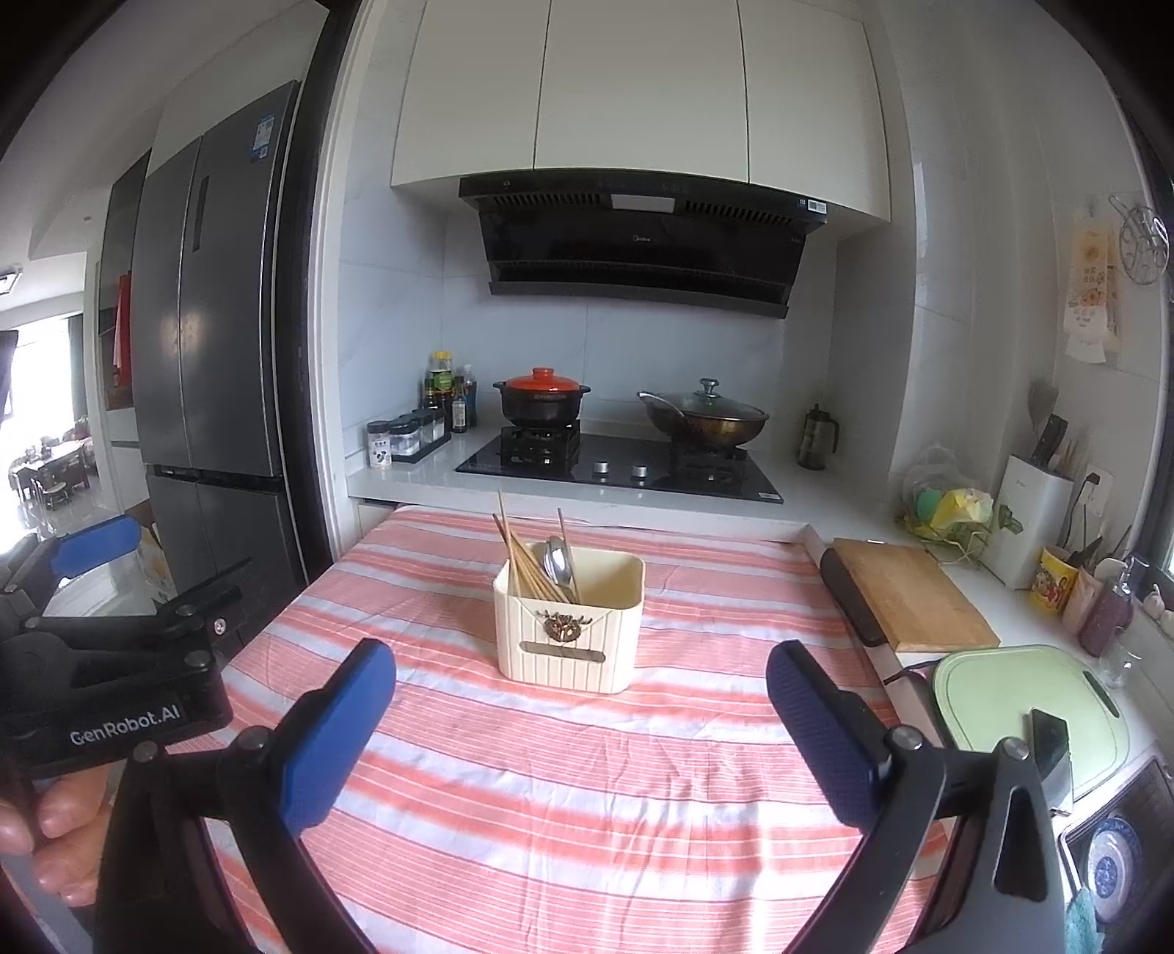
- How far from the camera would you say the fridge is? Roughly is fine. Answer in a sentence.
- In camera coordinates, the fridge has a depth of 85 centimeters.
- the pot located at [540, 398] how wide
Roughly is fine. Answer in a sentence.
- From the image, the width of the pot located at [540, 398] is estimated at 21 centimeters.
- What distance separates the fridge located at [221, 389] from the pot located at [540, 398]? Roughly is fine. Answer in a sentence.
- The estimated distance from the pot located at [540, 398] to the fridge located at [221, 389] is 84 centimeters.
